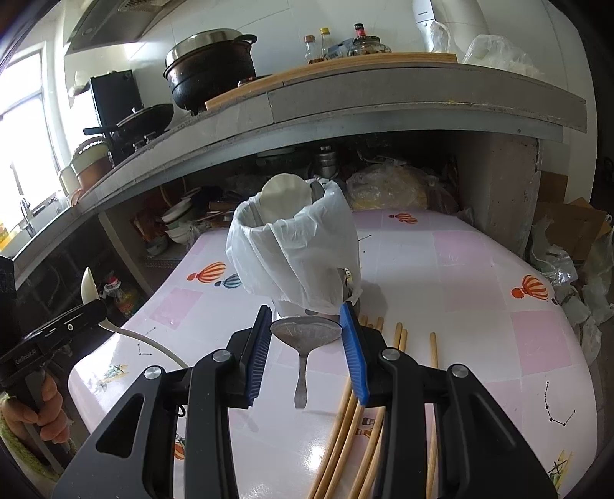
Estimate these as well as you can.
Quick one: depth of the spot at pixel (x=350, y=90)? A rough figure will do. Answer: 11 in
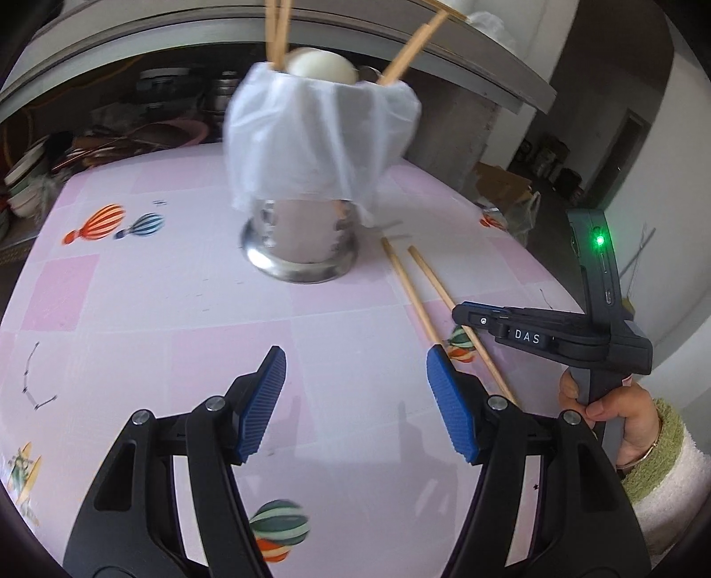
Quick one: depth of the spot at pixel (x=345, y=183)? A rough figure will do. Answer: 7 in
